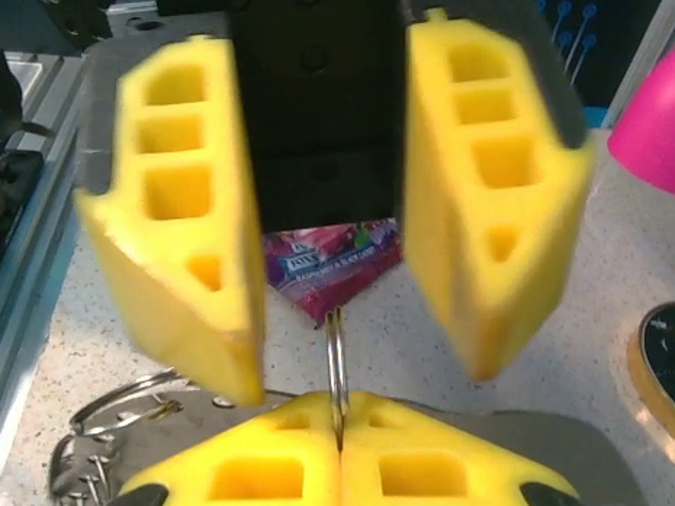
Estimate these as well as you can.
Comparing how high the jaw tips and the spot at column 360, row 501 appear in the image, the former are higher.
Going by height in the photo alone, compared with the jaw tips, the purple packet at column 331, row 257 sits higher.
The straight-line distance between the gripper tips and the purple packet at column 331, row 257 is 13.8 inches.
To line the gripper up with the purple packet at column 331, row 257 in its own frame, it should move 0.2 inches left and 6.1 inches down.
